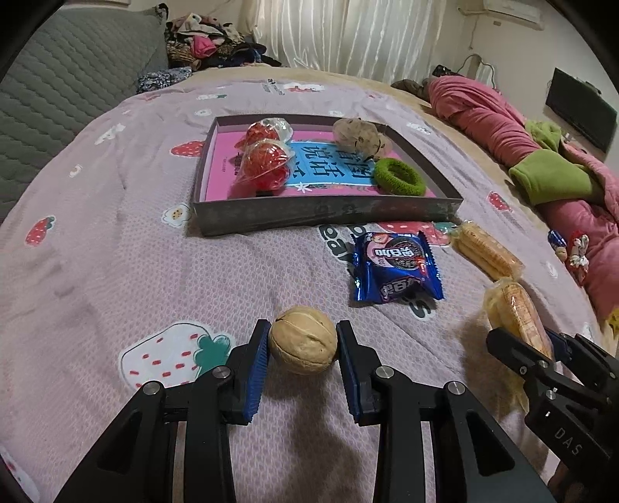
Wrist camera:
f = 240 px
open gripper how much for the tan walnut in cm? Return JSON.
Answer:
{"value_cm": 3}
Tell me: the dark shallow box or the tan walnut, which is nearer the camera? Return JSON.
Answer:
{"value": "tan walnut"}
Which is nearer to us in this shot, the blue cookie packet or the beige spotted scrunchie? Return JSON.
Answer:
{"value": "blue cookie packet"}
